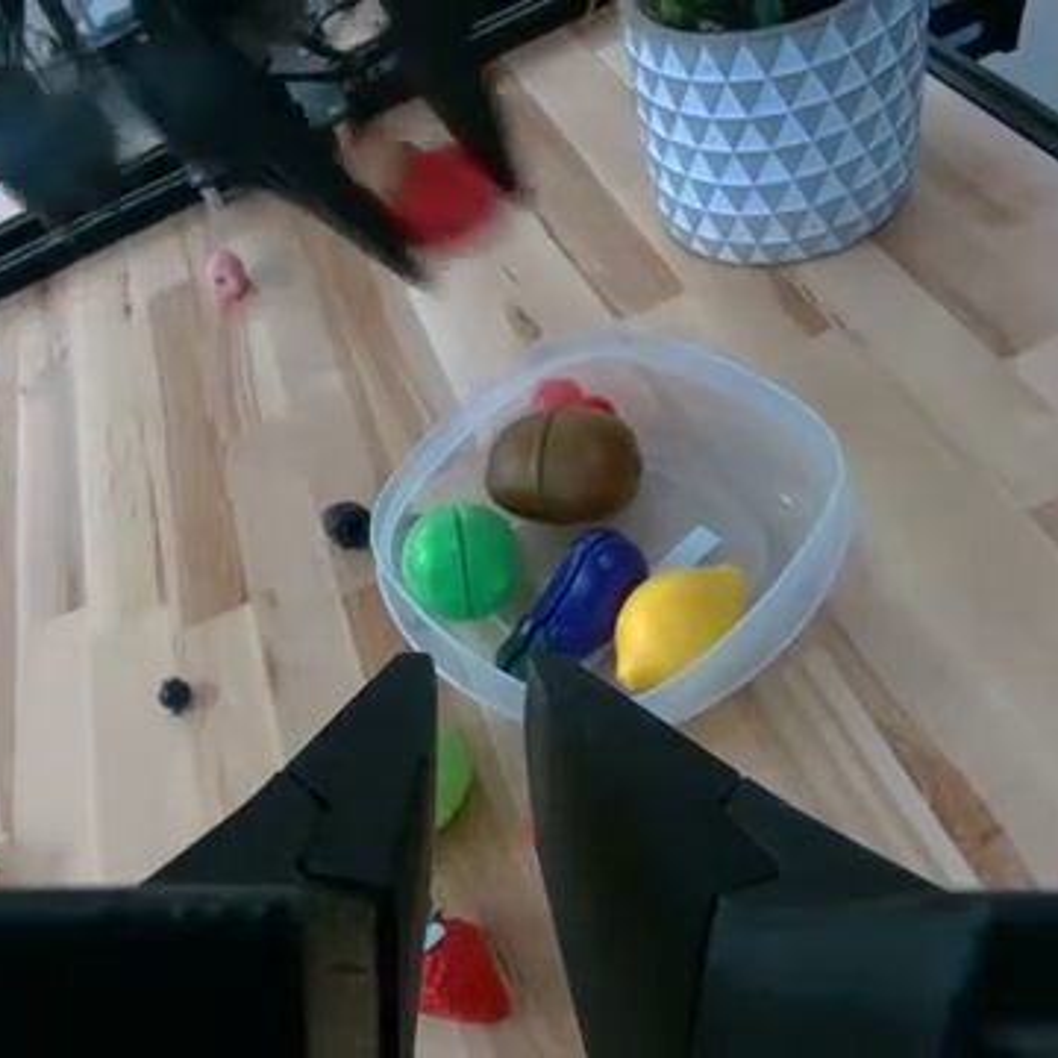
If you slide a sheet of paper down over the printed photo from its top edge, which of the strawberry at 465,988 or the green ball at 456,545 gets hidden first? -> the green ball
Moving the white pot at 777,107 away from the photo's centre by pulling: which side is the puller on, left or right? -> right
